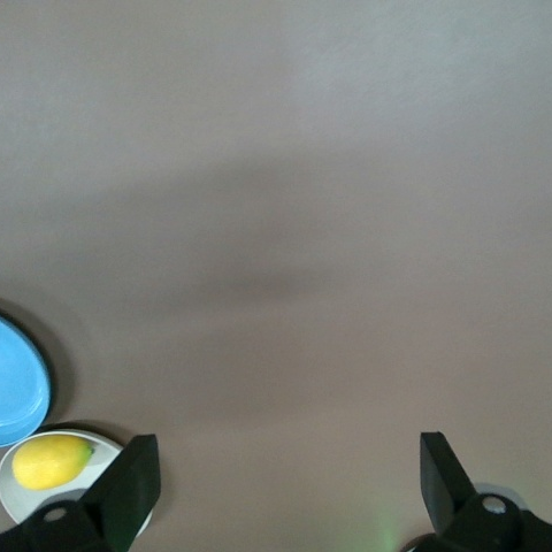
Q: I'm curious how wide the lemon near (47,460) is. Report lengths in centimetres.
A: About 6.0 centimetres.
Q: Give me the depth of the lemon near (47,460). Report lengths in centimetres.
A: About 51.9 centimetres.
